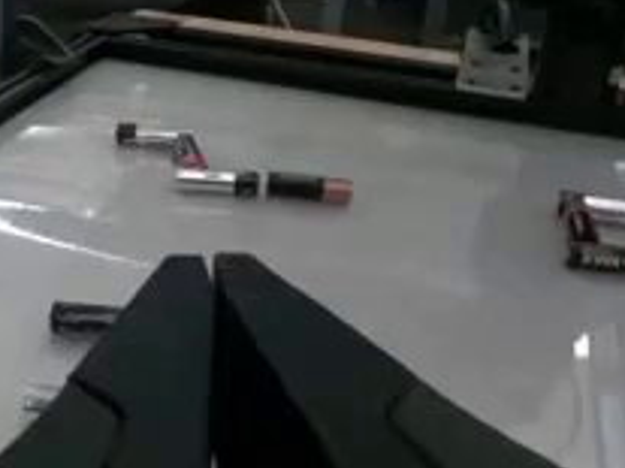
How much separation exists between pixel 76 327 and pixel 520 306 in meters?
0.213

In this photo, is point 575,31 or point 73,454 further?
point 575,31

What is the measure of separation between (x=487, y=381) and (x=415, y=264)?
0.328ft

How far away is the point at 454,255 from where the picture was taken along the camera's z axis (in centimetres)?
54.1

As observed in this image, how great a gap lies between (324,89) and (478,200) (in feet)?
0.674

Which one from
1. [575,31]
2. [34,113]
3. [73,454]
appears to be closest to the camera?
[73,454]

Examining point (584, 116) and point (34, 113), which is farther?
point (584, 116)

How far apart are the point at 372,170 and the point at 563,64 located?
19.4cm

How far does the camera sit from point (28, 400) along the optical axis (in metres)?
0.376

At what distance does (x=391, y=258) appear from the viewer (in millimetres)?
528

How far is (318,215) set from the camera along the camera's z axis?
56.3 centimetres

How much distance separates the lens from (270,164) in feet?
2.051

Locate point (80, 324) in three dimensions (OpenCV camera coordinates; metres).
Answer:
(-0.102, 0.040, 0.426)

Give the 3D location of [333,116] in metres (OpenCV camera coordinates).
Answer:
(0.013, -0.086, 0.723)

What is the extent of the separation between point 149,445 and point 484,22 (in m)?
0.864

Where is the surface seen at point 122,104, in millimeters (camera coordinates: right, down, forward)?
(-138, -94, 694)

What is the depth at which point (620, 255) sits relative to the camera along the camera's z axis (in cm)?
54.2

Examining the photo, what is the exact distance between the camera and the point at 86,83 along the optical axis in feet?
2.388

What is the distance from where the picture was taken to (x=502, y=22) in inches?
34.82

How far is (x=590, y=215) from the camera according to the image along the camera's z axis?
1.957 feet

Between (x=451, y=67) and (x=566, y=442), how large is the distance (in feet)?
1.546

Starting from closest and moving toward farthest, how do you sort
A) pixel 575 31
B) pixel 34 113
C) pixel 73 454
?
pixel 73 454
pixel 34 113
pixel 575 31
